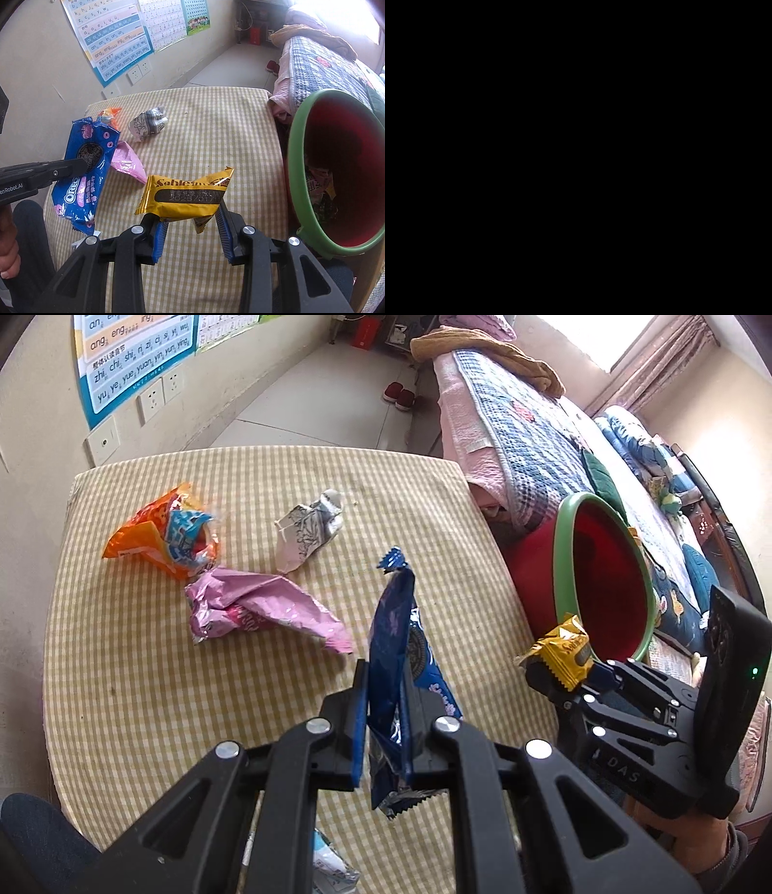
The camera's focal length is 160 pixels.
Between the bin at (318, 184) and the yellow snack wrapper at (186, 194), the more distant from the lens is the bin.
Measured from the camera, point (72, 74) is 45 cm away.
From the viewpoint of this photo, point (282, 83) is 33 cm away.
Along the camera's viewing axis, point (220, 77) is 120 cm out.
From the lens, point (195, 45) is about 108 cm away.
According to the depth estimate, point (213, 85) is 113 cm from the camera.
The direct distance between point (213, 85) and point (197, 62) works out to 31 cm.
